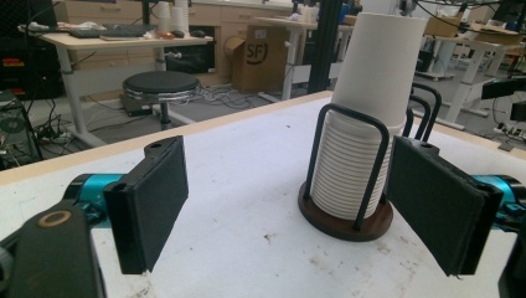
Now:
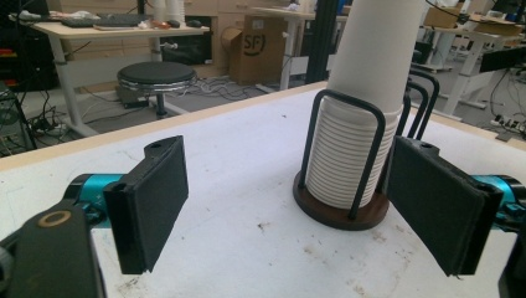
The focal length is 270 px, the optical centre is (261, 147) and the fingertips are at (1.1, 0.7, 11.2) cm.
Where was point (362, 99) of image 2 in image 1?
[367, 114]
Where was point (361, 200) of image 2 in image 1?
[366, 211]
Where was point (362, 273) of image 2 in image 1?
[368, 285]
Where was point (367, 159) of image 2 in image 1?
[372, 171]
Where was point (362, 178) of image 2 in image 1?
[367, 189]
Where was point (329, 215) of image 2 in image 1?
[334, 226]
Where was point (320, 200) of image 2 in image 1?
[325, 211]
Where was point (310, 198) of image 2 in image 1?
[315, 209]
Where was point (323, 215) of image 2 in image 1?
[328, 226]
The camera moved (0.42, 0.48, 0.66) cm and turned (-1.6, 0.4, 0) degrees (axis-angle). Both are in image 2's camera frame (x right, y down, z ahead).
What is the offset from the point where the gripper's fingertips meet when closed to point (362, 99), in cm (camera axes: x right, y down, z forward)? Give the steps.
Same point in image 1: (367, 114)
Lens distortion: small
With the camera's turn undone = (367, 114) rotated by (1.6, -0.4, 0) degrees = (365, 106)
Parallax in y = 106 - 99 = 7 px, too small to triangulate
Estimated depth ≈ 23.1 cm
Right of the camera = (x - centre x) * depth / focal length = (362 - 261) * 23.1 / 270 = 8.6 cm
Down from the camera = (y - centre y) * depth / focal length = (99 - 147) * 23.1 / 270 = -4.1 cm
Offset = (right, down, depth) - fingertips = (8.6, -4.1, 23.1) - (1.1, 0.7, 11.2) = (7.5, -4.8, 11.9) cm
If I closed now, would that point be between the fingertips? no
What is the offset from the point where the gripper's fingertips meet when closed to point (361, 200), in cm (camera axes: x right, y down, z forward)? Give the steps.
Same point in image 1: (366, 211)
Lens distortion: small
With the camera's turn undone = (366, 211) rotated by (1.6, -0.4, 0) degrees = (363, 203)
Parallax in y = 203 - 200 = 3 px, too small to triangulate
Estimated depth ≈ 27.6 cm
Right of the camera = (x - centre x) * depth / focal length = (361 - 261) * 27.6 / 270 = 10.2 cm
Down from the camera = (y - centre y) * depth / focal length = (200 - 147) * 27.6 / 270 = 5.4 cm
Offset = (right, down, depth) - fingertips = (10.2, 5.4, 27.6) - (1.1, 0.7, 11.2) = (9.1, 4.7, 16.4) cm
If I closed now, would that point be between the fingertips? no
